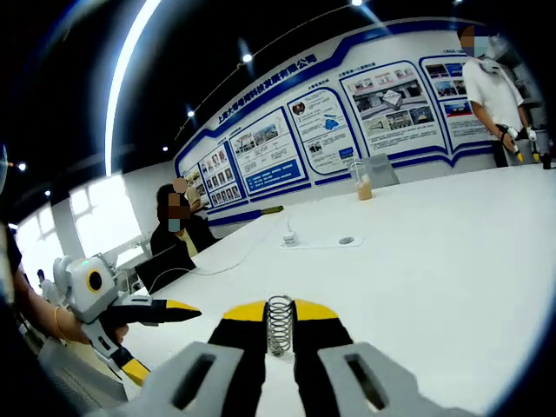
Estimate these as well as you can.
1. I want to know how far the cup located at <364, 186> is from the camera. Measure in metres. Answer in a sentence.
The photo places the cup located at <364, 186> at a depth of 0.74 meters.
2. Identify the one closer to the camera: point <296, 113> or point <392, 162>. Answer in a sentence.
Weighing point <296, 113> against point <392, 162> for camera distance, the nearer is point <392, 162>.
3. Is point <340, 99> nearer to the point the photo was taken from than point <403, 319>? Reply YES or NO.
NO
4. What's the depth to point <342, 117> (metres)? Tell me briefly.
Looking through the camera, point <342, 117> is about 1.82 meters away.
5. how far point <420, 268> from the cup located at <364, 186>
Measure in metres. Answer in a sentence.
The real-world distance between point <420, 268> and the cup located at <364, 186> is approximately 0.56 meters.
